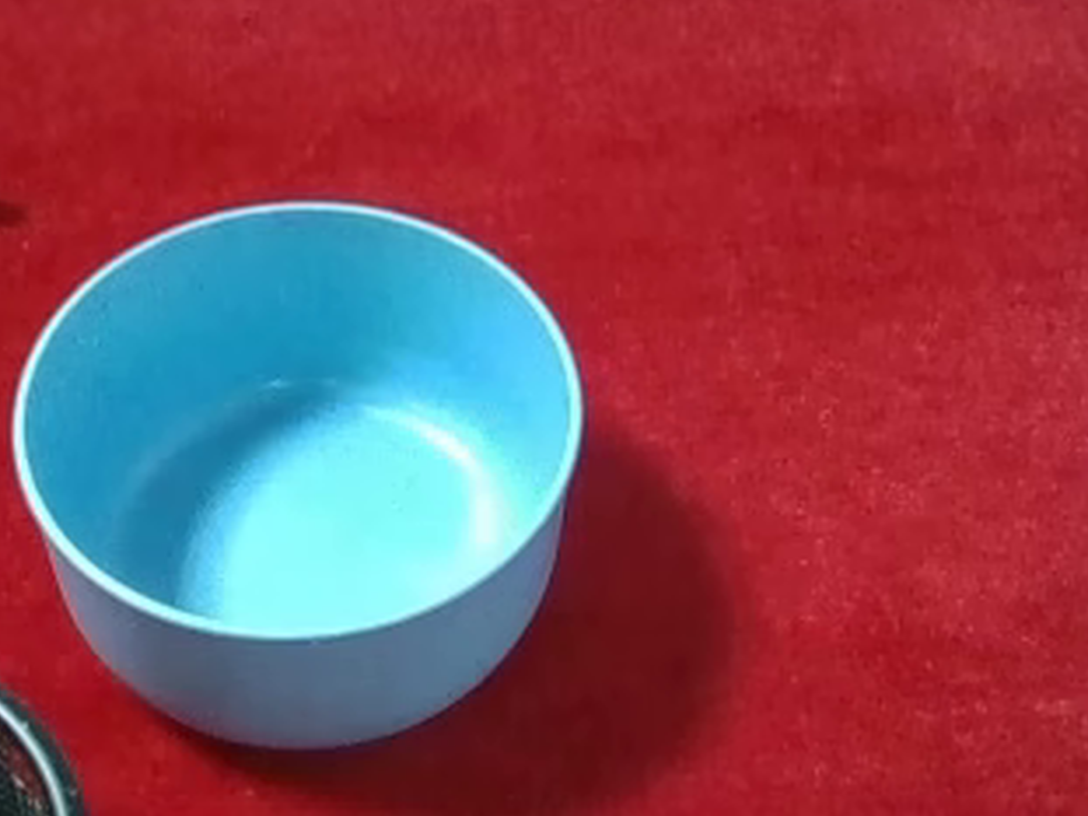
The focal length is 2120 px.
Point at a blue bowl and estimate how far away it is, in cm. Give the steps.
Location: (295, 467)
Endpoints: (297, 204), (297, 747)
Size in pixels = 747 - 204 = 543 px
Real size ≈ 11.7 cm
Depth = focal length × real size / size in pixels = 2120 × 11.7 / 543 = 45.7 cm
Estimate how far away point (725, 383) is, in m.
0.500
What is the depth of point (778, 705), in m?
0.439
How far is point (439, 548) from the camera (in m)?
0.460
